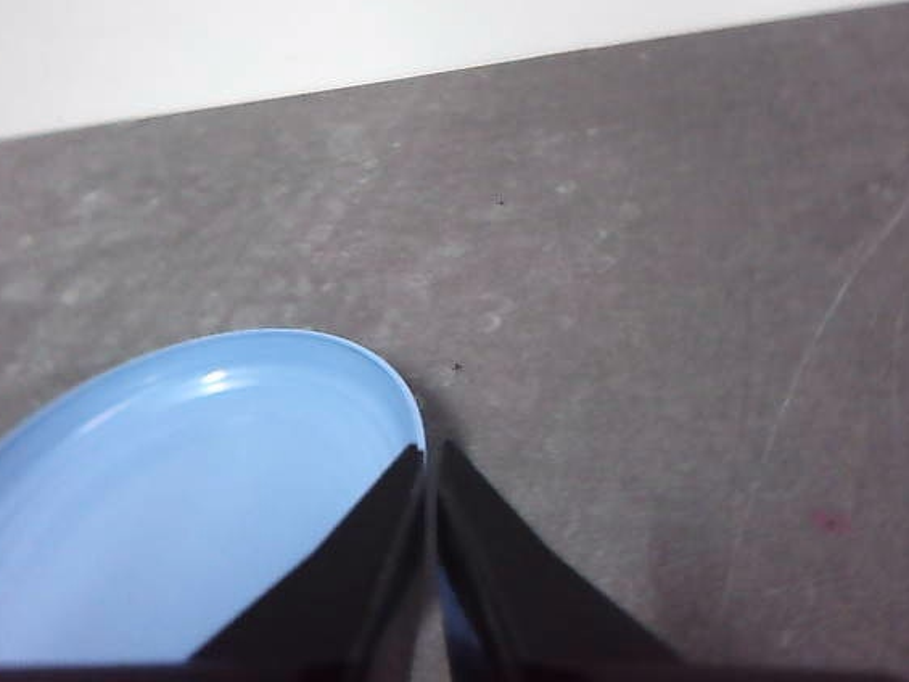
I'm trying to aim at the plate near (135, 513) — tell me the sideways and up/down shift.
=> 0.12 metres to the left and 0.11 metres down
Would the gripper still be short of the plate after advancing 0.06 metres in the direction it points?
=> yes
